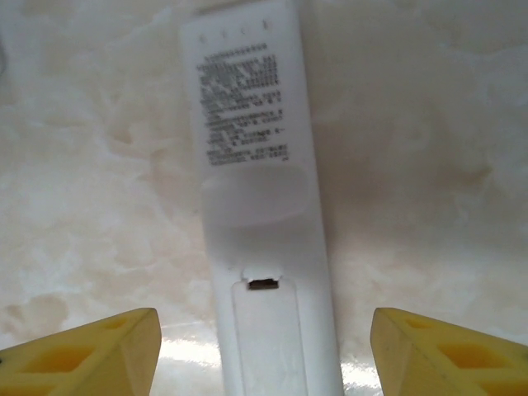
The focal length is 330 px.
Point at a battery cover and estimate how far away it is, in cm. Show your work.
Location: (266, 339)
Opposite edges: (237, 343), (301, 336)
Span in the image = sqrt((301 - 237)**2 + (343 - 336)**2) = 64 px
True span ~ 2.6 cm
Depth = focal length * true span / span in the image = 330 * 2.6 / 64 = 13.4 cm
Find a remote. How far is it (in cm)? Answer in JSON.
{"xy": [256, 190], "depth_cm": 12.4}
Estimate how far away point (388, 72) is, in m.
0.13
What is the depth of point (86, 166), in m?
0.16
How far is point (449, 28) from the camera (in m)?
0.12
